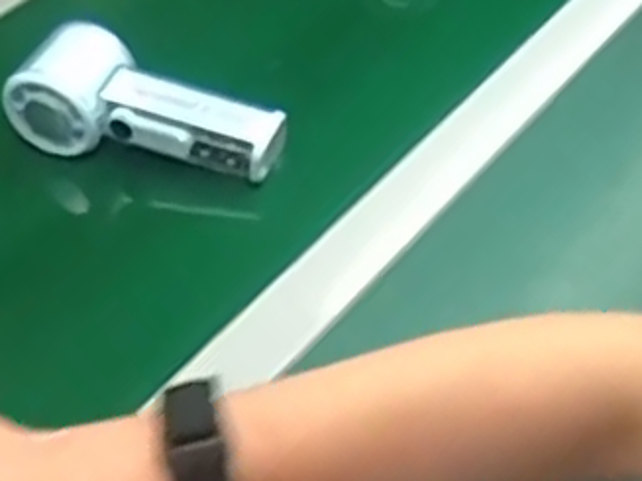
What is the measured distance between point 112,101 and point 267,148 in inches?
3.76

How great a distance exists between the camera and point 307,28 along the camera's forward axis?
1.003m

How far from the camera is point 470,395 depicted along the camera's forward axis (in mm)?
403

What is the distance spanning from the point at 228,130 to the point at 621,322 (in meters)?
0.291

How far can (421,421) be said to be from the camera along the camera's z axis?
1.330 ft

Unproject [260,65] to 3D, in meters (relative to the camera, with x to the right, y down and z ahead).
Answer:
(-0.056, -0.161, 1.033)

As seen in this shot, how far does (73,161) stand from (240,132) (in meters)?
0.113

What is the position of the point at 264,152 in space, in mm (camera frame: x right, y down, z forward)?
(-31, -49, 619)

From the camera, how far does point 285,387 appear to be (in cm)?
42.2

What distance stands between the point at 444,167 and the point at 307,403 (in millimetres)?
426

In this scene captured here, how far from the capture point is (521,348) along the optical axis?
0.410 meters

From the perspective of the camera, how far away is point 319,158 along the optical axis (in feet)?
3.509

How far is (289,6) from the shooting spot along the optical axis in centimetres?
99.4

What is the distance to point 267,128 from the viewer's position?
631mm

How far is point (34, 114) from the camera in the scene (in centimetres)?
64.2

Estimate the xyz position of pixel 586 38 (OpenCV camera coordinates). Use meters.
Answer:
(0.198, -0.151, 0.836)

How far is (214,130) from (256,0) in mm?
395
